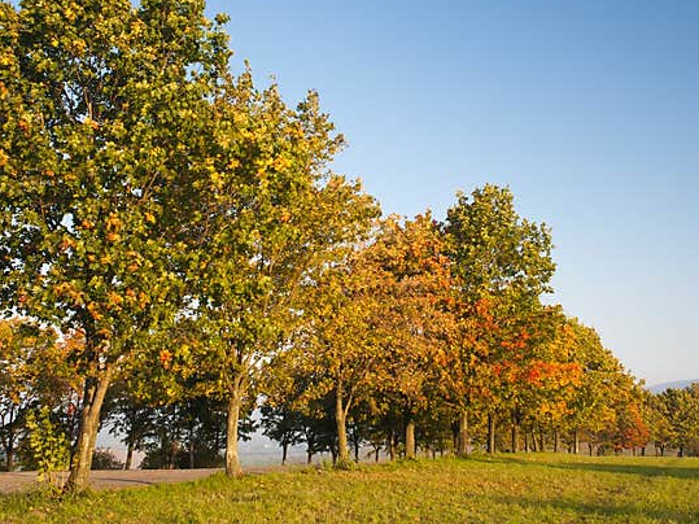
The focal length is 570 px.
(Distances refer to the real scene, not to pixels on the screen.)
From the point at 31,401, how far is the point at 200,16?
135 feet

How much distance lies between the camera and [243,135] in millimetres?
17215

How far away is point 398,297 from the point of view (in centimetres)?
3300

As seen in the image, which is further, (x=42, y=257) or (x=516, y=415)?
(x=516, y=415)

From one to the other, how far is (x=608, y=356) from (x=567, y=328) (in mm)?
26833

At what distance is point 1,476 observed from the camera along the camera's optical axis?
1247 inches

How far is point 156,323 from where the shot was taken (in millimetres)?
16487

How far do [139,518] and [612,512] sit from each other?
12346mm

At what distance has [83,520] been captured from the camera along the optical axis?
1370 centimetres

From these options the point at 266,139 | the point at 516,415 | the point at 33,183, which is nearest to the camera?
the point at 33,183

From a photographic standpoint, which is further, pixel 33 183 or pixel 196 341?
pixel 196 341

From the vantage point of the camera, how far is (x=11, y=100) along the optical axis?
14893 mm

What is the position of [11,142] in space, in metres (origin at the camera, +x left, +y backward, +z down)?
(9.03, -14.63, -3.21)

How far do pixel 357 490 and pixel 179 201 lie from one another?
38.1ft

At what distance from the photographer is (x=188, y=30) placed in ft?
59.1

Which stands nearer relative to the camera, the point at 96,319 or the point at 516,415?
the point at 96,319

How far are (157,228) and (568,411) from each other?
4766 cm

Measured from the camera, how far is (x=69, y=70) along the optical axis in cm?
1683

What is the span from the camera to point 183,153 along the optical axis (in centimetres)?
1735

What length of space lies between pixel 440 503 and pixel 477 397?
22.5 metres

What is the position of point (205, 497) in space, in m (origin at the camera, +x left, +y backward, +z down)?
(4.60, -18.47, 7.41)

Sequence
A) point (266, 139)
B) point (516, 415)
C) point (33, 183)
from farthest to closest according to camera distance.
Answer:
point (516, 415) > point (266, 139) > point (33, 183)

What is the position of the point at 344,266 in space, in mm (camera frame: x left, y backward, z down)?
(312, -29742, 176)
